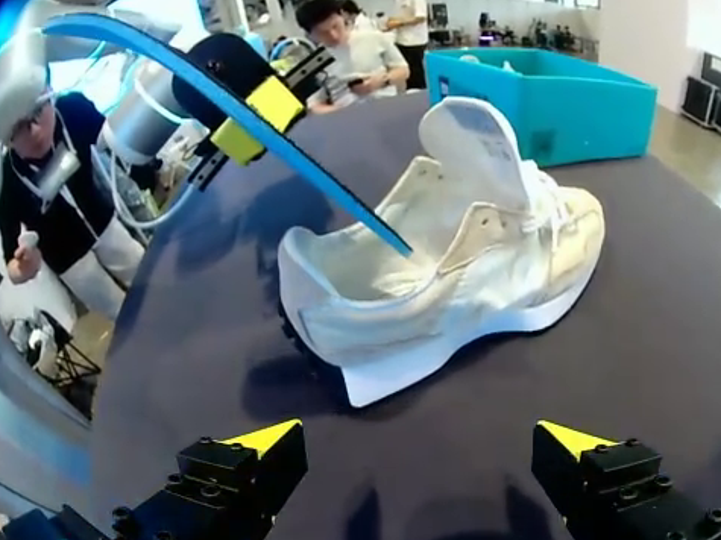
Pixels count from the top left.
The point at (x=629, y=158) lies at a distance from the insole at (x=246, y=113) of about 58.2 cm.
The point at (x=179, y=134) lies at a distance from the point at (x=542, y=308) of about 468.6 cm.
The point at (x=638, y=214) lies at a distance from the point at (x=518, y=258) of about 26.4 cm.
The point at (x=466, y=81) lies at a distance from the point at (x=566, y=260) of about 38.4 cm.
Relative to the camera, the insole at (x=246, y=113) sits at a depth of 9.2 cm.
Subtracting the depth of the point at (x=542, y=308) from that of the point at (x=629, y=158) gives 16.9 cm.
